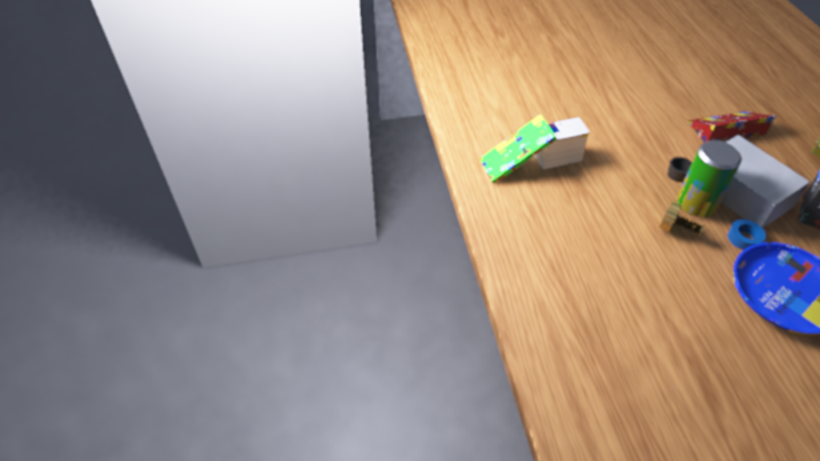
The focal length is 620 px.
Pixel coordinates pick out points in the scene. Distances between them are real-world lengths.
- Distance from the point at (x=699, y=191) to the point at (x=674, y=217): 2.6 in
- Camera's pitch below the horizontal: 50°
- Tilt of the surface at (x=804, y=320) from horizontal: 1°
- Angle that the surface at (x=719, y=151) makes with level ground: 0°
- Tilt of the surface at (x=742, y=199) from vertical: 0°
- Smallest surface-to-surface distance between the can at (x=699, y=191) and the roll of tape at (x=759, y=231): 1.4 in
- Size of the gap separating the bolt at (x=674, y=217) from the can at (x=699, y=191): 0.9 in
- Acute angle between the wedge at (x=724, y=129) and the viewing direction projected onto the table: 78°
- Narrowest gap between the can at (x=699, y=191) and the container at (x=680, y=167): 0.7 in
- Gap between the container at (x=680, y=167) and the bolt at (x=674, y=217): 3.3 in
